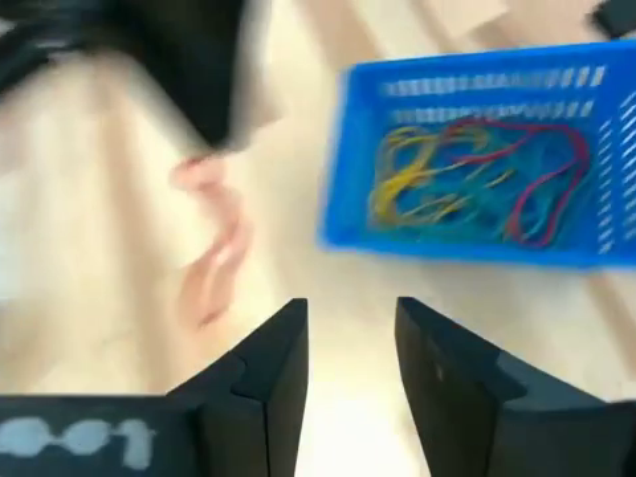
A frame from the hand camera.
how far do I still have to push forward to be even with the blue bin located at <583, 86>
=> 14.6 centimetres.
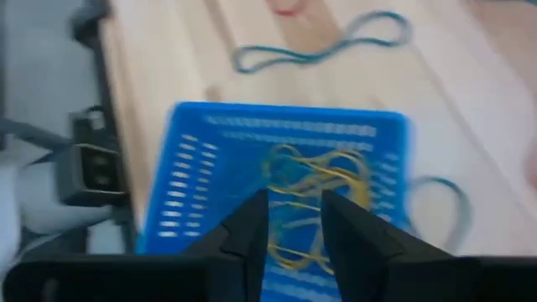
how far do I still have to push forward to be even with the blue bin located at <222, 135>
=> 11.6 centimetres.
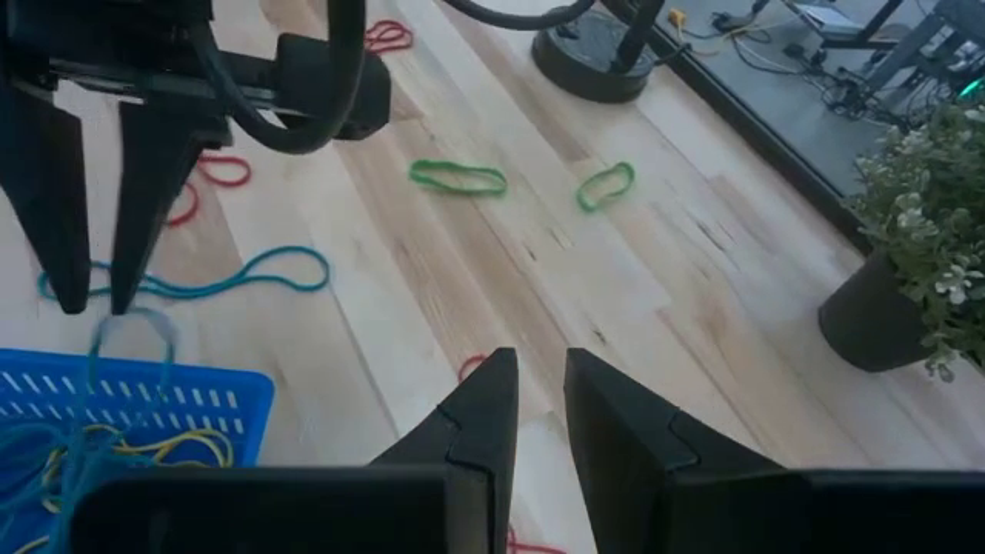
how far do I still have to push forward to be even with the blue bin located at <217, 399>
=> 8.8 centimetres.
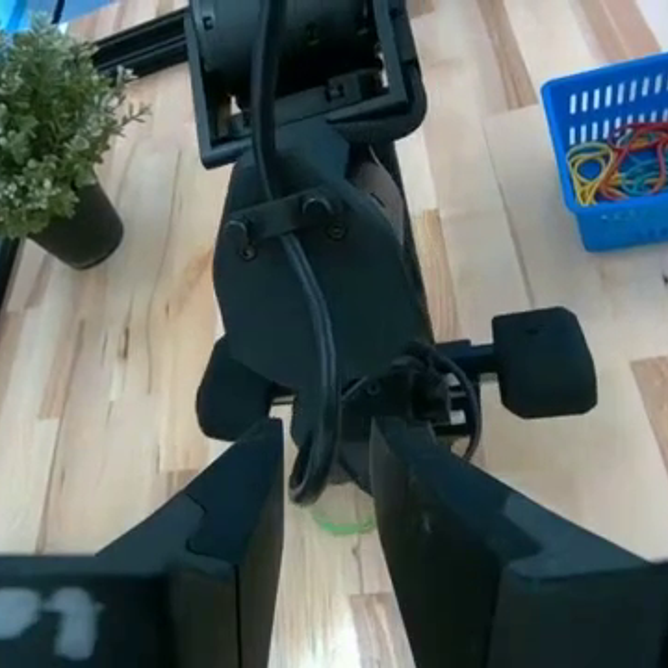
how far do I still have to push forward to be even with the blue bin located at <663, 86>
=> 31.6 centimetres.
